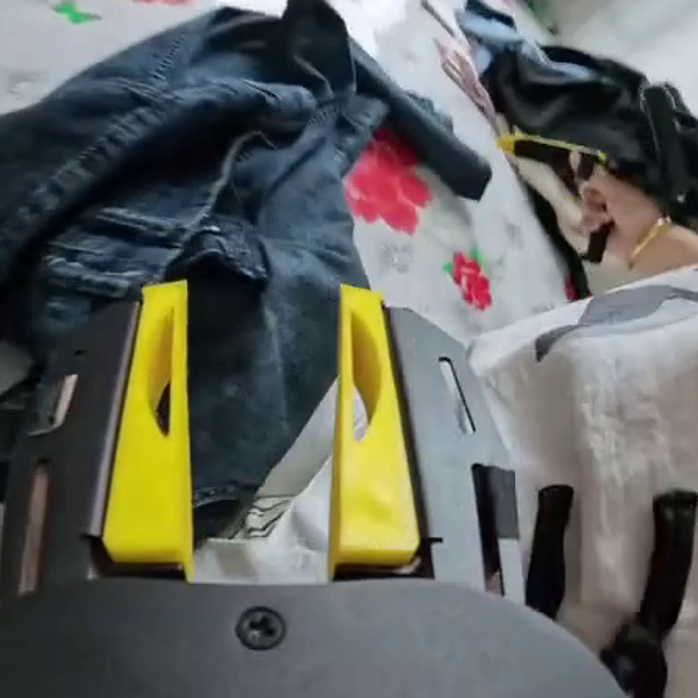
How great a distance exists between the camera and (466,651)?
0.052 m

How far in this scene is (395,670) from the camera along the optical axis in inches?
1.95

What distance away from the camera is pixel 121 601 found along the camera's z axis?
49mm

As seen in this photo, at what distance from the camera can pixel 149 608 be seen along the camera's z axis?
49mm

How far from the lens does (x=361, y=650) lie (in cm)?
5.1

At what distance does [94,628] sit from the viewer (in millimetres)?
45

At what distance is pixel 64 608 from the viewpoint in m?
0.046
